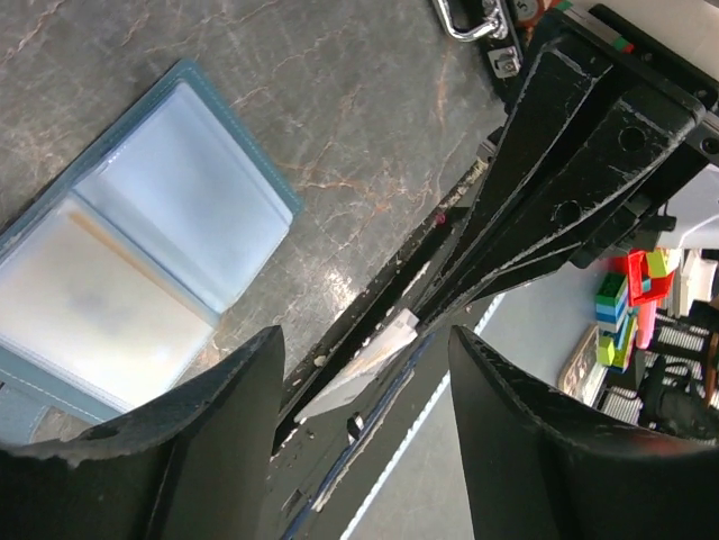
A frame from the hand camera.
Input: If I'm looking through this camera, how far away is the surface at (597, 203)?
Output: 16.2 centimeters
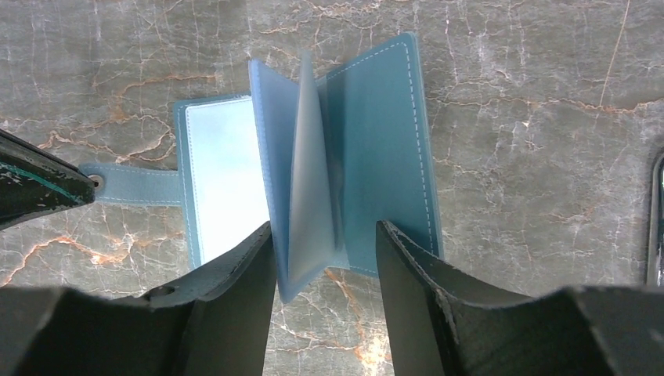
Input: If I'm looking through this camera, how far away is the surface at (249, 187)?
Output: 18.9 centimeters
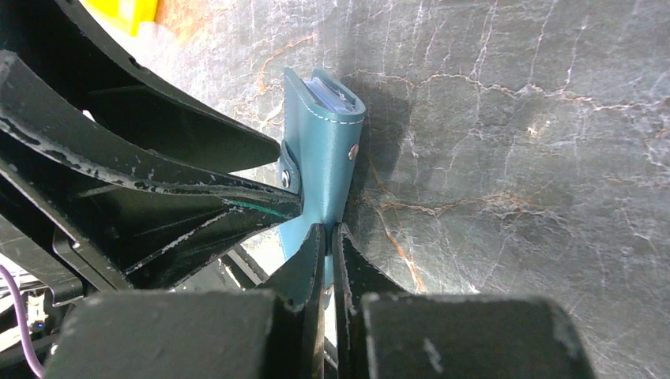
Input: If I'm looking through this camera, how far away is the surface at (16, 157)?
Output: 8.4 centimeters
